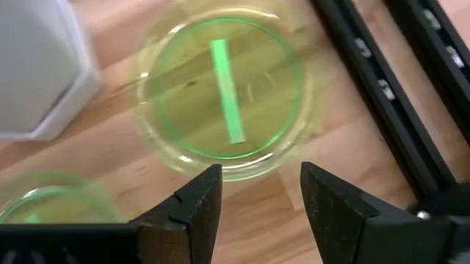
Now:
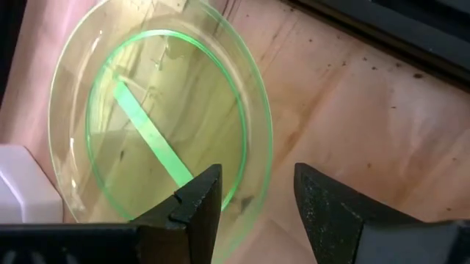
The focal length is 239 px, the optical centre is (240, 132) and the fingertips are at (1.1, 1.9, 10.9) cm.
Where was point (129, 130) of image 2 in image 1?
[210, 71]
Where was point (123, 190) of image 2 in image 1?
[176, 106]
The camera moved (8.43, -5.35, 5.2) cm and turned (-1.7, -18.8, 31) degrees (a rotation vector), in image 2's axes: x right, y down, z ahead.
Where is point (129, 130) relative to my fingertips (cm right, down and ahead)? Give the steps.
In image 1: (210, 71)
Lens distortion: small
With the camera's turn undone = (210, 71) rotated by (1.7, 18.8, -31) degrees = (256, 68)
Shift in x = 256 - 129 = 127 px
Pixels from centre = 256 - 240 = 16 px
Depth = (focal length × move right - pixels from centre × move ahead) / shift = (239 × 8.43 - 16 × 5.2) / 127 = (2014.77 - 83.2) / 127 = 1931.57 / 127 = 15.2 cm
Right of the camera = (x - centre x) × depth / focal length = (129 - 240) × 15.2 / 239 = -7.1 cm
Down from the camera = (y - centre y) × depth / focal length = (130 - 132) × 15.2 / 239 = -0.1 cm
From the fingertips = (right, down, depth) - fingertips = (-7.1, -0.1, 15.2) - (1.1, 1.9, 10.9) = (-8.2, -2.0, 4.3) cm
Is that point where the fingertips would close? no
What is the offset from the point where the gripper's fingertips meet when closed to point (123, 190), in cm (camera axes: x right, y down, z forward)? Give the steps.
In image 1: (176, 106)
Lens distortion: small
With the camera's turn undone = (176, 106) rotated by (1.7, 18.8, -31) degrees = (246, 115)
Shift in x = 246 - 123 = 123 px
Pixels from centre = 246 - 240 = 6 px
Depth = (focal length × move right - pixels from centre × move ahead) / shift = (239 × 8.43 - 6 × 5.2) / 123 = (2014.77 - 31.2) / 123 = 1983.57 / 123 = 16.1 cm
Right of the camera = (x - centre x) × depth / focal length = (123 - 240) × 16.1 / 239 = -7.9 cm
Down from the camera = (y - centre y) × depth / focal length = (190 - 132) × 16.1 / 239 = 3.9 cm
From the fingertips = (right, down, depth) - fingertips = (-7.9, 3.9, 16.1) - (1.1, 1.9, 10.9) = (-9.0, 2.0, 5.2) cm
Is that point where the fingertips would close? no
